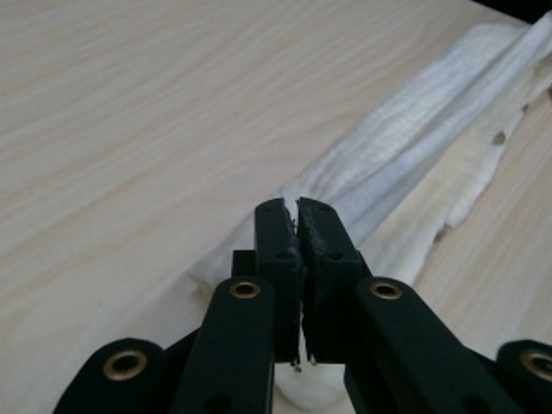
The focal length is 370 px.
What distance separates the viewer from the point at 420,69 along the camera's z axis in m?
0.278

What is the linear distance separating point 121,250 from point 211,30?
7.90 inches

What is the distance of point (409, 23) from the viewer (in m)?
0.320

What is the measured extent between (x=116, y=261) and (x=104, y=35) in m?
0.196

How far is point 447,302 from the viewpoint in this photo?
0.170 metres

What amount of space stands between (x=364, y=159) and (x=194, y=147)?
3.84 inches

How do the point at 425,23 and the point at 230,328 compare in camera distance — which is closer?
the point at 230,328

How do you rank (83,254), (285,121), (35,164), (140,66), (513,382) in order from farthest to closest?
(140,66) → (285,121) → (35,164) → (83,254) → (513,382)

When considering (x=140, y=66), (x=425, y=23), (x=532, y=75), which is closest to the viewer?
(x=140, y=66)

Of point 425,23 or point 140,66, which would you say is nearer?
point 140,66

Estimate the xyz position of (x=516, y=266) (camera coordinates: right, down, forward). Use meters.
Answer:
(0.116, 0.029, 0.185)

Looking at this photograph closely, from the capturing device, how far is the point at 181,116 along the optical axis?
228 mm

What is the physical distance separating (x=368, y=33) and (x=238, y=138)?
0.163m

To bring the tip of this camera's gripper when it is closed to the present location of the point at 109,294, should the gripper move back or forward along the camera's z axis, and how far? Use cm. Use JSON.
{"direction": "forward", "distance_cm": 4.4}

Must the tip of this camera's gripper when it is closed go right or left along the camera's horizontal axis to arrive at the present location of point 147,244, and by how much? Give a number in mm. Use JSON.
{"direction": "left", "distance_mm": 66}

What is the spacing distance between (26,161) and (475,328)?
9.32 inches

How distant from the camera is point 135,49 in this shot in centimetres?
26.6

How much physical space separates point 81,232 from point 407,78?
0.235 meters

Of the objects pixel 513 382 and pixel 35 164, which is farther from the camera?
pixel 35 164

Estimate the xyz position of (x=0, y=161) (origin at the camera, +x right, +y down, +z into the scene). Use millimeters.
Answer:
(-150, -25, 194)

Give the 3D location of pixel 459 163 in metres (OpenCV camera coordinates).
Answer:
(0.106, -0.026, 0.222)

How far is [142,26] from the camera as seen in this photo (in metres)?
0.284

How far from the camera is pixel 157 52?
26.6 cm

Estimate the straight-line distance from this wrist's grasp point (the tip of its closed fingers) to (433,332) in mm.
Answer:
57

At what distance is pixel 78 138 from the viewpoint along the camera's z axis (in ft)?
0.685

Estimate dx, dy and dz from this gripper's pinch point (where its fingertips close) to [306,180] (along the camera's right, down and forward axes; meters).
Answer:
(0.011, -0.021, 0.091)

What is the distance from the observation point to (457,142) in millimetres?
231
